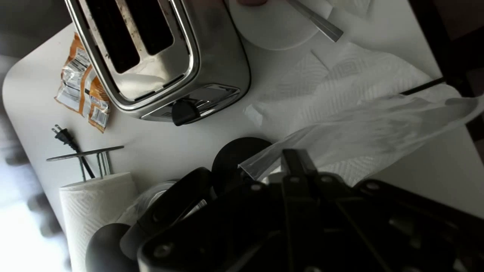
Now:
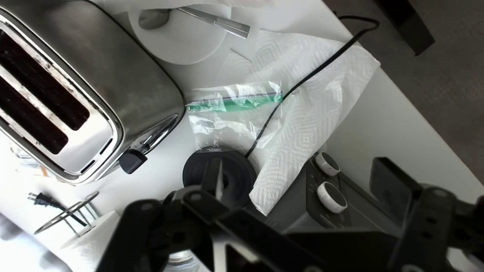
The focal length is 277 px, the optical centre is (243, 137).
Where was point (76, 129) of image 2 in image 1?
[152, 53]
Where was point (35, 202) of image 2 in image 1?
[57, 136]
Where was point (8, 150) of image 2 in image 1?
[59, 74]
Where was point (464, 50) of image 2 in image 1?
out of view
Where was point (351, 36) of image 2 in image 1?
[440, 75]
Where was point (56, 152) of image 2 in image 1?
[120, 71]
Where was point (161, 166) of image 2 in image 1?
[198, 142]
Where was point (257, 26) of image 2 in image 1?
[349, 34]
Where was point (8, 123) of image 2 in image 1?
[89, 27]
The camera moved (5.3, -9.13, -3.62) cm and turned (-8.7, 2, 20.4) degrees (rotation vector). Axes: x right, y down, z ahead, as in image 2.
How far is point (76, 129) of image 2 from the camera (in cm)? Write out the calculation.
Same point in image 1: (152, 53)
Lens distortion: small
Corrected for the turn = (152, 53) rotated by (8.7, -2, -20.4) degrees = (103, 46)
Shift in y = 46 - 129 = -83 px
Pixels from centre = 46 - 137 = -91 px
Depth = (focal length * move down - pixels from centre * move ahead) / shift = (277 * (-9.13) - (-91) * (-3.62)) / (-83) = (-2529.01 - 329.42) / (-83) = -2858.43 / (-83) = 34.4 cm
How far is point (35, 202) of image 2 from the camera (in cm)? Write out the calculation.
Same point in image 1: (57, 136)
Lens distortion: small
Corrected for the turn = (57, 136) rotated by (8.7, -2, -20.4) degrees = (48, 162)
Shift in y = 162 - 202 = -40 px
Pixels from centre = 162 - 137 = 25 px
Depth = (focal length * move down - pixels from centre * move ahead) / shift = (277 * (-9.13) - 25 * (-3.62)) / (-40) = (-2529.01 - (-90.5)) / (-40) = -2438.51 / (-40) = 61.0 cm
